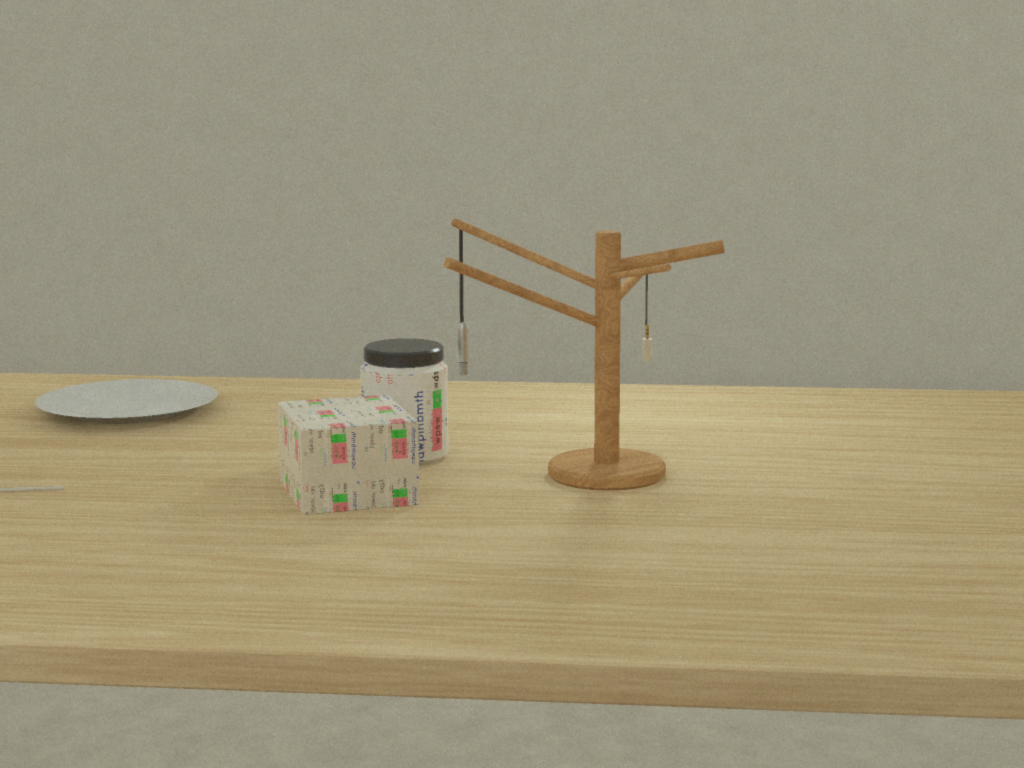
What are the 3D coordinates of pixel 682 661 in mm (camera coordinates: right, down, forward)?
(113, 184, 1190)

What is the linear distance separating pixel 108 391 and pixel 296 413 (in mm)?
478

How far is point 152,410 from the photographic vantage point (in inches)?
75.27

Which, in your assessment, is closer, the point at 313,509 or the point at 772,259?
the point at 313,509

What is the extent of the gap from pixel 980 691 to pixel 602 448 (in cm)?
54.3

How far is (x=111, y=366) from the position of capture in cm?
539.6

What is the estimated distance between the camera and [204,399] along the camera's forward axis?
192.1 cm

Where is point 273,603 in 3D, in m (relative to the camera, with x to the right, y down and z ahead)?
(-0.174, 0.160, 1.309)

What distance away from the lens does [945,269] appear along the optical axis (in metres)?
5.183

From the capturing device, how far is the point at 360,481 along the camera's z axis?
60.71 inches

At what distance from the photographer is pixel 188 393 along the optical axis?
1963mm

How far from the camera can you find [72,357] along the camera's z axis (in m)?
5.397

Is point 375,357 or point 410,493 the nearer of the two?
point 410,493

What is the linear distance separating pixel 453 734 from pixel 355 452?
135.8 centimetres

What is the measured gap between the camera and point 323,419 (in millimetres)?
1555

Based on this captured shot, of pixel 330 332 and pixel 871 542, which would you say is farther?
pixel 330 332

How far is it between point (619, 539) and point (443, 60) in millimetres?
3844
